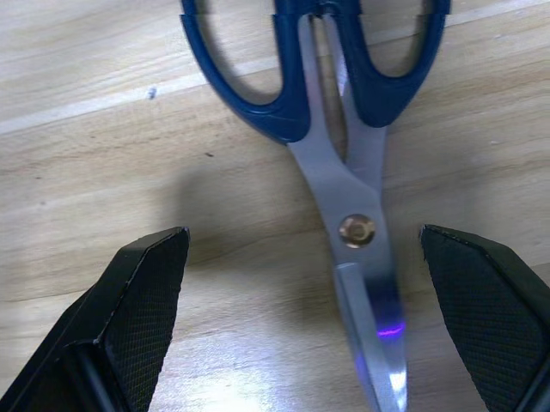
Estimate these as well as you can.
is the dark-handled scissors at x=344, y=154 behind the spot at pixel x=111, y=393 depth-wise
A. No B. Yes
B
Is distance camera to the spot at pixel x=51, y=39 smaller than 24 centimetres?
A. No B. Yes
B
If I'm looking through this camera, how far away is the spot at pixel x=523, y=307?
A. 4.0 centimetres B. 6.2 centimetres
B
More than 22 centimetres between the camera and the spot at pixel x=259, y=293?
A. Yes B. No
B
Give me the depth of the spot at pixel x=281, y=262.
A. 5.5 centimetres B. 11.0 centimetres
B
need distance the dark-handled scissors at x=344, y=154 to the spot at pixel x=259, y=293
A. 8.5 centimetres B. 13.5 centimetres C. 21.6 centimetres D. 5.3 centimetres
D
